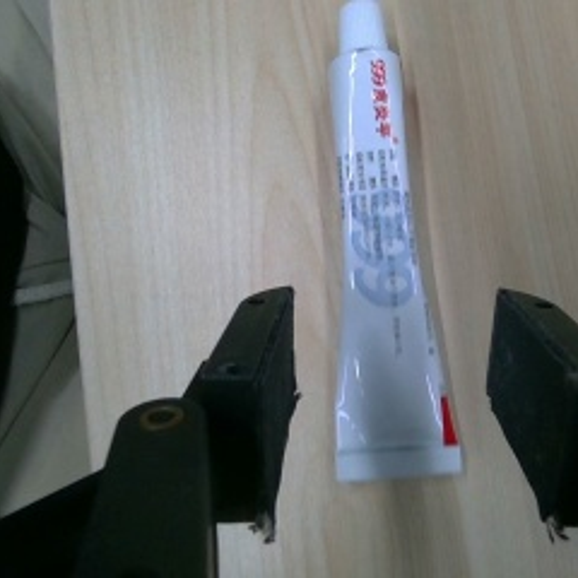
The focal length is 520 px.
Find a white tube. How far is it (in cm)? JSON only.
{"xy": [386, 258], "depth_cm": 14.0}
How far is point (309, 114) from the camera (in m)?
0.164
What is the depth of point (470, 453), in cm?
15.0
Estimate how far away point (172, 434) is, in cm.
6.6
